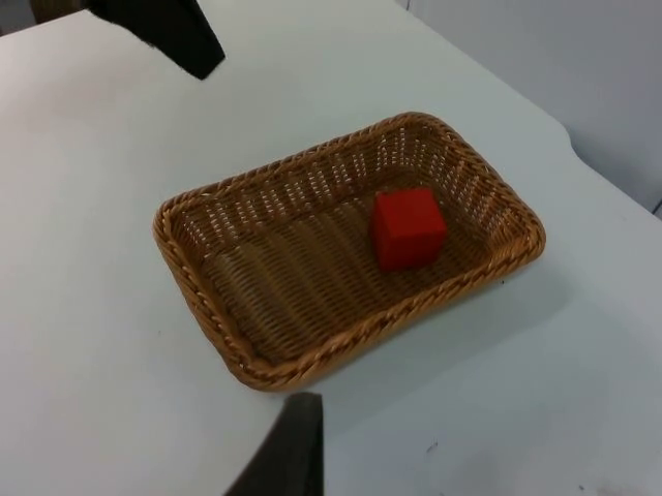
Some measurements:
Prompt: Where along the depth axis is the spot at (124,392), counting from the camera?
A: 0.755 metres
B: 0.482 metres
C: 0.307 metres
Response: B

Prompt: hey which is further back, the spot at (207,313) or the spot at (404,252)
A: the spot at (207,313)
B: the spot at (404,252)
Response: B

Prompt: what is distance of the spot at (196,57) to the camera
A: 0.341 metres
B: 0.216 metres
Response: A

